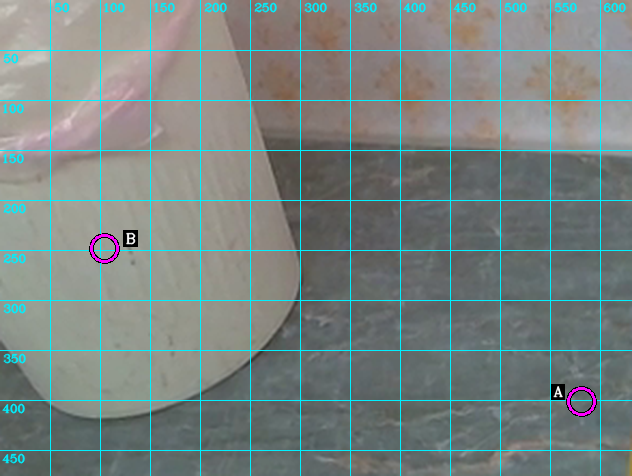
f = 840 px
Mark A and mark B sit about 268 mm from each other.
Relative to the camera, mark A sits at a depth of 470 mm.
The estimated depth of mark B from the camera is 475 mm.
